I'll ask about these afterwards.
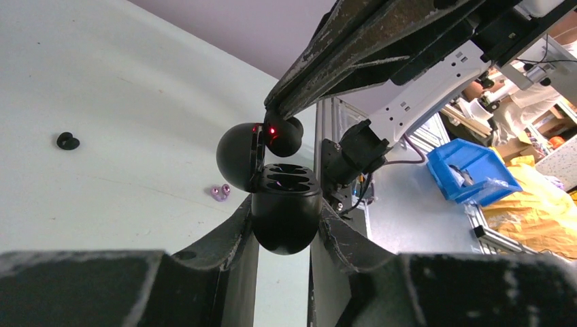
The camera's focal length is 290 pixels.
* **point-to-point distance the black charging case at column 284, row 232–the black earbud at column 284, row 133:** 5.0 cm
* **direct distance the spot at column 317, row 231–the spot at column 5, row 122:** 46.7 cm
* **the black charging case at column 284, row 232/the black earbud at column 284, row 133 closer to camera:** The black charging case
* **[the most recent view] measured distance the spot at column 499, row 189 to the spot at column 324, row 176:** 54.4 cm
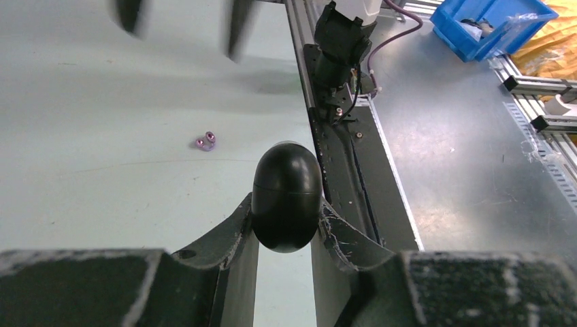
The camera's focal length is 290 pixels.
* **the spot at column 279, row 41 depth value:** 60.3 cm
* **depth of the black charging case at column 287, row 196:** 9.3 cm
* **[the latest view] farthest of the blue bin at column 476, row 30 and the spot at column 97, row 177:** The blue bin at column 476, row 30
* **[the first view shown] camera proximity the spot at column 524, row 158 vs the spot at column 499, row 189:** The spot at column 499, row 189
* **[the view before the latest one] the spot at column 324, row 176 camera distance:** 60.3 cm
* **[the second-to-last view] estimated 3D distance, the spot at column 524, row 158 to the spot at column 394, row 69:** 168.4 cm
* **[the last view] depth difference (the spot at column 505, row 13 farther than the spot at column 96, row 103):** 32.3 cm
